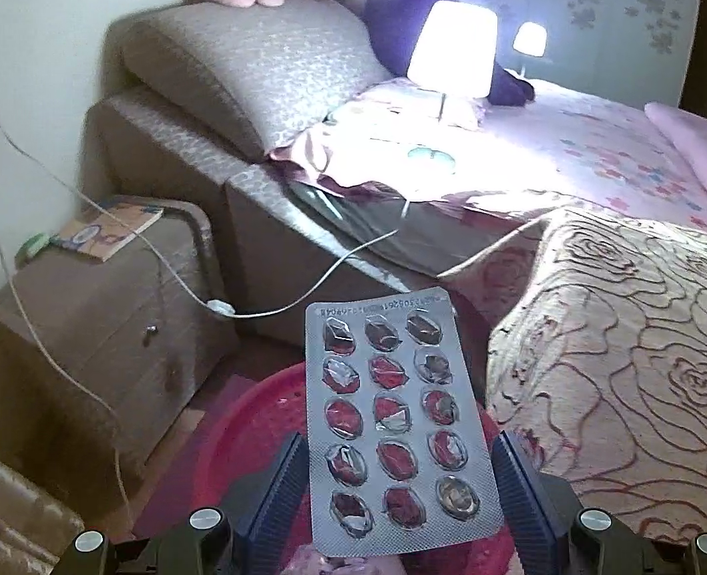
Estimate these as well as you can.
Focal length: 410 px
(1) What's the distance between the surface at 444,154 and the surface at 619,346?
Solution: Around 750 mm.
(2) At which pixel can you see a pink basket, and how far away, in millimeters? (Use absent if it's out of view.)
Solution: 238,451, 271 mm
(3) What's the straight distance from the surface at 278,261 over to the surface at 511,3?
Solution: That's roughly 3307 mm.
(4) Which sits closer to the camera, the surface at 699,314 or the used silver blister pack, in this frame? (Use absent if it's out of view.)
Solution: The used silver blister pack.
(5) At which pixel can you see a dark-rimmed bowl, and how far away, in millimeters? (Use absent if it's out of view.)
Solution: absent
